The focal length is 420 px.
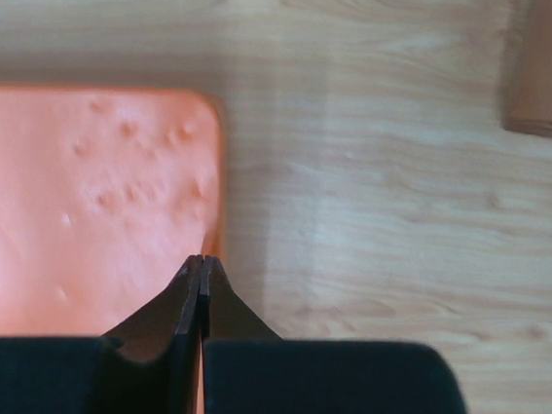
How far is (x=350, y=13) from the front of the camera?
0.200 metres

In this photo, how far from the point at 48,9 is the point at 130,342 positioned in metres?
0.186

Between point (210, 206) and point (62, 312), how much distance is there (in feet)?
0.269

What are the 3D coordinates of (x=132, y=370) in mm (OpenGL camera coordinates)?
(-15, -17, -41)

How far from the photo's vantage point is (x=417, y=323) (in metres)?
0.245

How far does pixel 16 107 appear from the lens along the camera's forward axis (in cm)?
14.0

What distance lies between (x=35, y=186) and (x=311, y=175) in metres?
0.129

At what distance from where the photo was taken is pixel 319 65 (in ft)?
0.673

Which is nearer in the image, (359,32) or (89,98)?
(89,98)

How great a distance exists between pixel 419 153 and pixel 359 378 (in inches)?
7.95

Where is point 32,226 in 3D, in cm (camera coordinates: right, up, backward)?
(-9.7, -0.8, -15.6)

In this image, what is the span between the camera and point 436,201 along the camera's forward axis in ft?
0.746

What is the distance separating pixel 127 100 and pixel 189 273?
65mm

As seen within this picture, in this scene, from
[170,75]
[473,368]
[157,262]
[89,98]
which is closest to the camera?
[89,98]

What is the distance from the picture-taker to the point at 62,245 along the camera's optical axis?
15.9 centimetres

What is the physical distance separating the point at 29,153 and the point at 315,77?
0.436 feet

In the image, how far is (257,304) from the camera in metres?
0.235

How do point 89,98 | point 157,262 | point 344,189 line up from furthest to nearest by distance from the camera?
point 344,189 → point 157,262 → point 89,98

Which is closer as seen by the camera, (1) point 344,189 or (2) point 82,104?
(2) point 82,104

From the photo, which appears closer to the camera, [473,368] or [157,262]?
[157,262]

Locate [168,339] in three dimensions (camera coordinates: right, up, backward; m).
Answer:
(-0.020, -0.024, -0.074)

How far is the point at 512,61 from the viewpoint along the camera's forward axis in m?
0.212

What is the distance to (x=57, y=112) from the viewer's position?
141mm
